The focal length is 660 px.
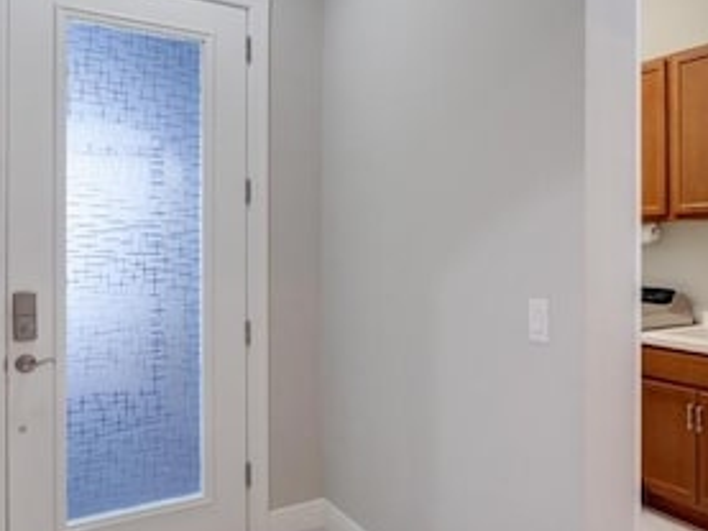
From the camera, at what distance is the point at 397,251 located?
249 centimetres

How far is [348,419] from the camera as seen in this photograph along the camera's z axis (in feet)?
9.51

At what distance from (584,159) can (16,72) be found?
2054 millimetres

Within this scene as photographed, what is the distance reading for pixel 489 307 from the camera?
1.98m

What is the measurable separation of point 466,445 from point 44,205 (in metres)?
1.75

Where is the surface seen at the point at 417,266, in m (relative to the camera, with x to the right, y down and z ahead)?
(0.25, 0.00, 2.37)

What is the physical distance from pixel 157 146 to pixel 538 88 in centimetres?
165

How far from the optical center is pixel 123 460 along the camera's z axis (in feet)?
9.08

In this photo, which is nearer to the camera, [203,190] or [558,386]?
[558,386]

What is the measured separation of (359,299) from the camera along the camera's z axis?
2794 mm

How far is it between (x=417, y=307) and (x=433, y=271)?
0.17 meters

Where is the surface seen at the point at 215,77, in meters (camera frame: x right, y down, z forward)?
(-0.55, -0.79, 2.83)

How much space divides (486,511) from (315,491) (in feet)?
4.19

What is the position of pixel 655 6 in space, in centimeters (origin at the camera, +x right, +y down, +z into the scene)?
(179, -154, 360)

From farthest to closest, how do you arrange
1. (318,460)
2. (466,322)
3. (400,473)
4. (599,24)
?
(318,460)
(400,473)
(466,322)
(599,24)

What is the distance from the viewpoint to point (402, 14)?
7.90 ft

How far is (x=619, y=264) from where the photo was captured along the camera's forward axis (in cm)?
164

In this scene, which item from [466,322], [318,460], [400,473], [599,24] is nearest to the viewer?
[599,24]

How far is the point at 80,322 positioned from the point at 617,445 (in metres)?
2.00

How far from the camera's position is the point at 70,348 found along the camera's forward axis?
2658 millimetres

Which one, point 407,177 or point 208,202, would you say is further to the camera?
point 208,202

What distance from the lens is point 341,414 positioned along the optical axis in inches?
117
